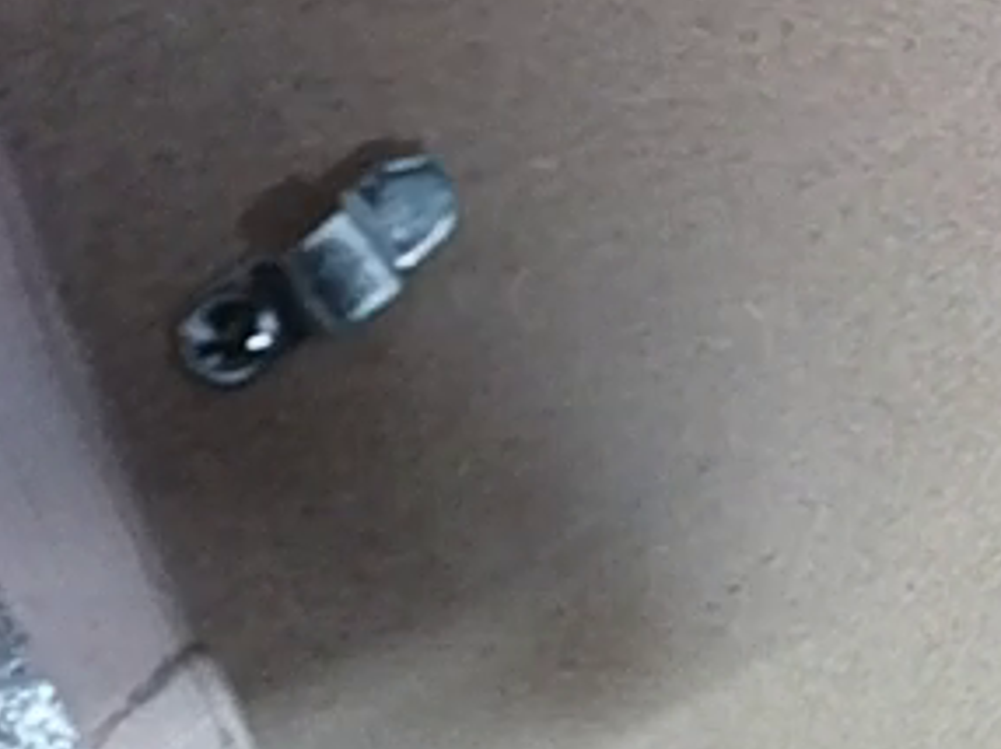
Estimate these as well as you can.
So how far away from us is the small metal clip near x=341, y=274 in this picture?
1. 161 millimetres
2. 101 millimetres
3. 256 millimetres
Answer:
2
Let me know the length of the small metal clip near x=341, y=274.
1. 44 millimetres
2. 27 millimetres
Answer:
2
